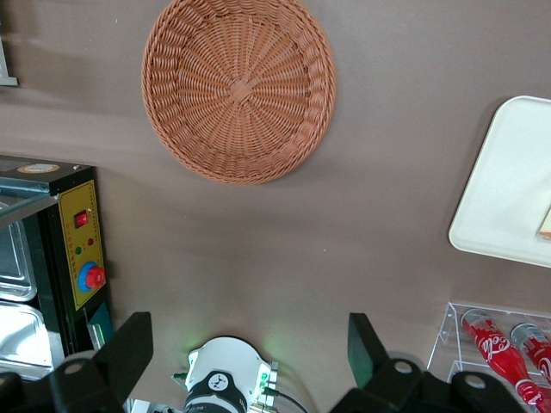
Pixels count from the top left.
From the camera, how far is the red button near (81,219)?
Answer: Its depth is about 60.6 cm.
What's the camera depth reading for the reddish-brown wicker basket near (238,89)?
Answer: 54.3 cm, roughly.
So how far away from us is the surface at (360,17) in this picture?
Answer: Roughly 49.4 cm.
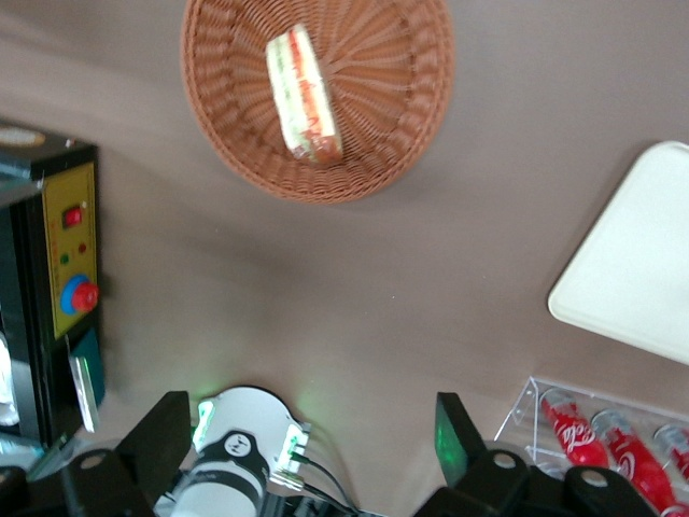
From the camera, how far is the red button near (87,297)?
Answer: Its depth is about 60.7 cm.
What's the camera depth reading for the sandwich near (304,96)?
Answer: 42.4 cm, roughly.
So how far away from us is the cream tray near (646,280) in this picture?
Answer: Roughly 57.6 cm.
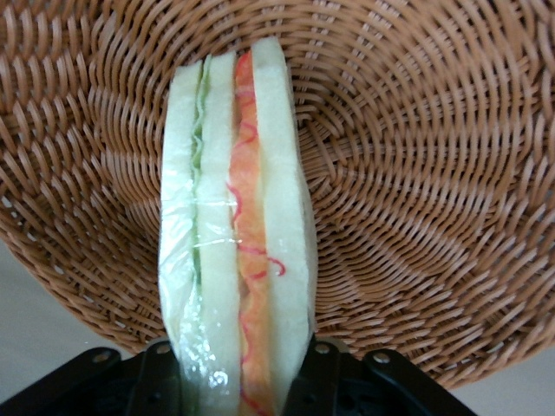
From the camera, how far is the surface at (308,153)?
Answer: Its depth is about 16.9 cm.
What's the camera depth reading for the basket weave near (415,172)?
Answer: 16.8 cm, roughly.
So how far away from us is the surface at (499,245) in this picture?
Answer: Roughly 17.5 cm.
